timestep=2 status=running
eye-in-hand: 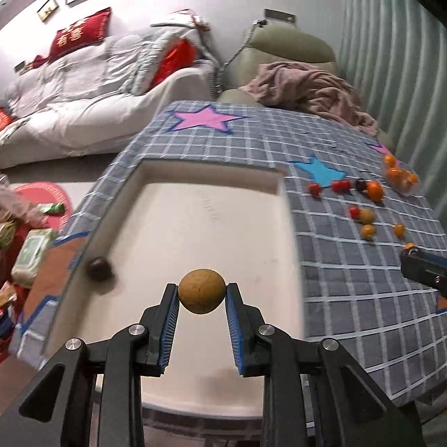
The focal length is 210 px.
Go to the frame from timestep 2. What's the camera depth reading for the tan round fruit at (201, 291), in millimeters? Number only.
107

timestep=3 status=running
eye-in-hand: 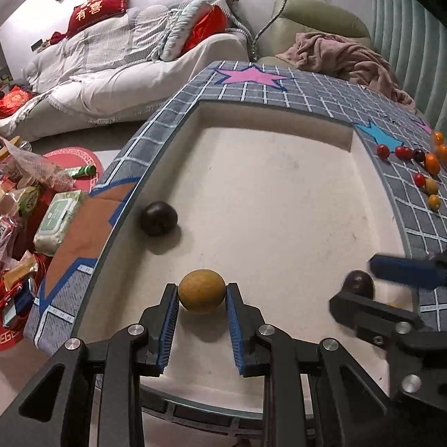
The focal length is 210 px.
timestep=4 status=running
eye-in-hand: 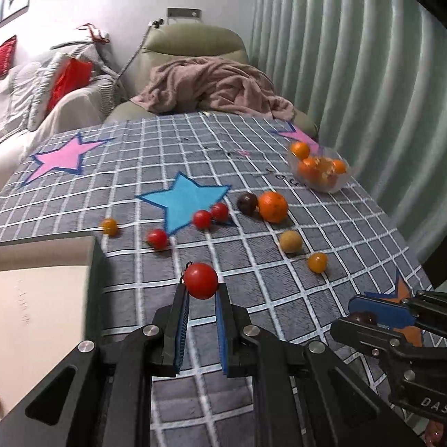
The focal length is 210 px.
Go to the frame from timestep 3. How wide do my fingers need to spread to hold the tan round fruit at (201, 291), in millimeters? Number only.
26

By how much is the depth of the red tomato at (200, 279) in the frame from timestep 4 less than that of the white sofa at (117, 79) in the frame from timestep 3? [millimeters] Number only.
761

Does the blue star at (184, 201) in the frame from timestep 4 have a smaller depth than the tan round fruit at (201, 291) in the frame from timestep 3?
no

